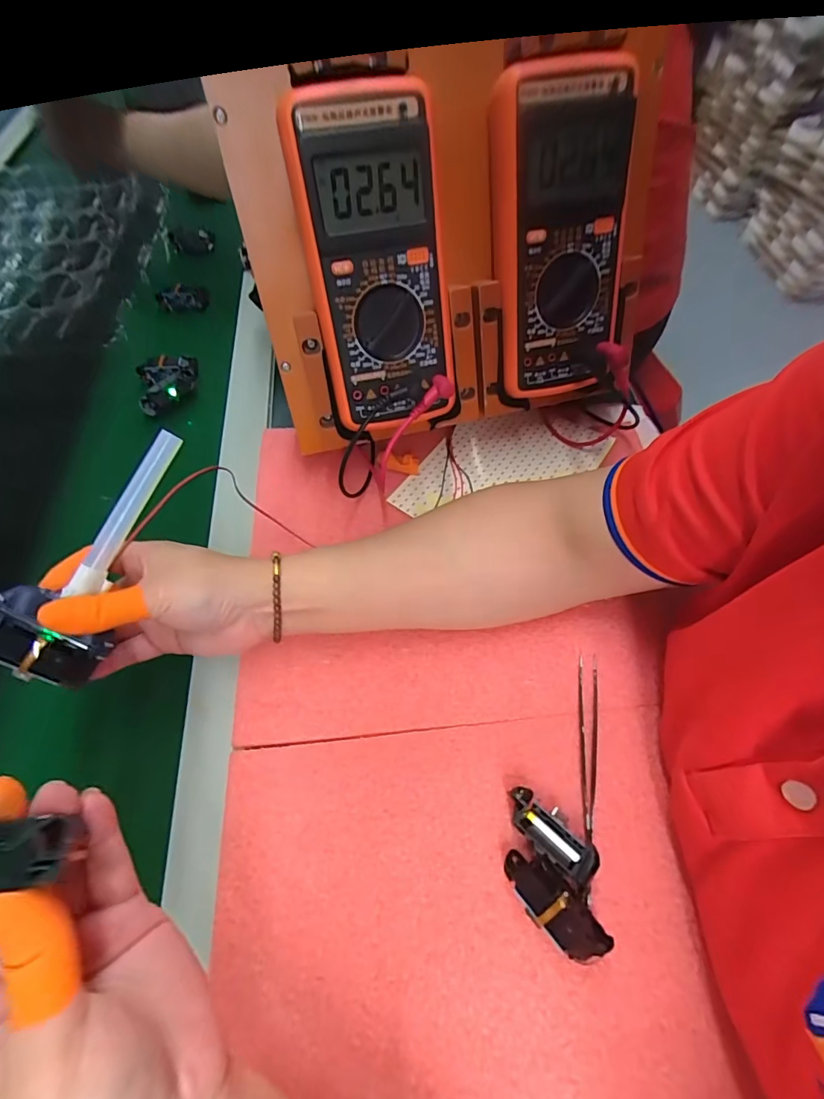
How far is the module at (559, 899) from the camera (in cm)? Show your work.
Opposite edges: (506, 854), (606, 954)
Actual span ≈ 7.2 cm
Span in the image = √((606 − 506)² + (954 − 854)²) = 141 px
Focal length ≈ 470 px
Depth = focal length × actual span / span in the image = 470 × 7.2 / 141 = 24.0 cm
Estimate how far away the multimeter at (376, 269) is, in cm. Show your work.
Opposite edges: (330, 62), (371, 431)
Actual span ≈ 23.0 cm
Span in the image = √((371 − 330)² + (431 − 62)²) = 371 px
Depth = focal length × actual span / span in the image = 470 × 23.0 / 371 = 29.1 cm
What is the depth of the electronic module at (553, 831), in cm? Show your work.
Opposite edges: (509, 792), (597, 871)
Actual span ≈ 6.5 cm
Span in the image = √((597 − 509)² + (871 − 792)²) = 118 px
Depth = focal length × actual span / span in the image = 470 × 6.5 / 118 = 25.9 cm
